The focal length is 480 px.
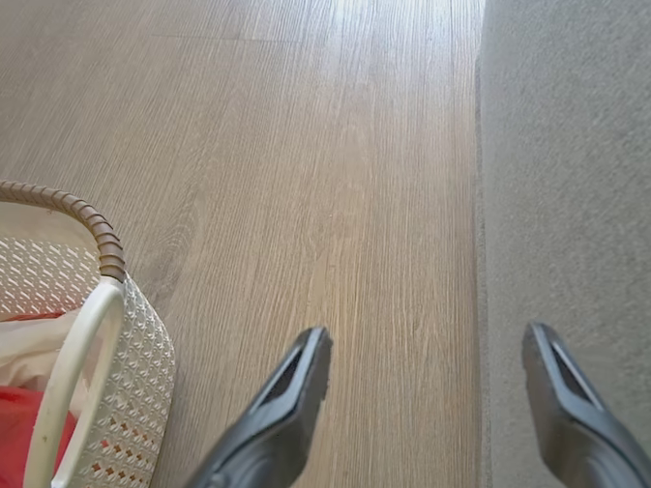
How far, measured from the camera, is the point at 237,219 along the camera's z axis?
0.470 meters

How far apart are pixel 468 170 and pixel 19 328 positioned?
0.384m

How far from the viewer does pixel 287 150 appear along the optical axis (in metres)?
0.506

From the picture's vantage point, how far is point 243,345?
0.408 metres

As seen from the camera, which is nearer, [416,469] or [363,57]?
[416,469]

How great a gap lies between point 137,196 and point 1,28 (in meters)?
0.357

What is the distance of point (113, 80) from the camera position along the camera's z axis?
58.6 centimetres

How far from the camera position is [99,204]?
49.6 cm

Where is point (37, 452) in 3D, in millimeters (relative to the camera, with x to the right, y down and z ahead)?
(-112, 82, 207)

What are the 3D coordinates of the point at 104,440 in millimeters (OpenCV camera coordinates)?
(-110, 100, 262)

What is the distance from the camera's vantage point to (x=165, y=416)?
0.347 meters

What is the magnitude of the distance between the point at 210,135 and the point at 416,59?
9.71 inches

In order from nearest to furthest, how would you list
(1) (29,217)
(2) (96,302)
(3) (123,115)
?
(2) (96,302) → (1) (29,217) → (3) (123,115)

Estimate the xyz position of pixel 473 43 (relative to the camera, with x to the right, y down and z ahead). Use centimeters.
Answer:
(17.7, -24.2, 56.3)

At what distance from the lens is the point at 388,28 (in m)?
0.590

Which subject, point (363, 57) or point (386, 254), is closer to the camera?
point (386, 254)

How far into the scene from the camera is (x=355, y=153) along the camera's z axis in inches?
19.55

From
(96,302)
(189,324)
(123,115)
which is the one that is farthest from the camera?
(123,115)

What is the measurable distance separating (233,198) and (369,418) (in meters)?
0.242

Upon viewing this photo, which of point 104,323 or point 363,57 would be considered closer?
point 104,323

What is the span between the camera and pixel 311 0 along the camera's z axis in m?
0.626

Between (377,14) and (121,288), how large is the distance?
0.483 metres

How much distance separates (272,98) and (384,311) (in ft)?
0.905
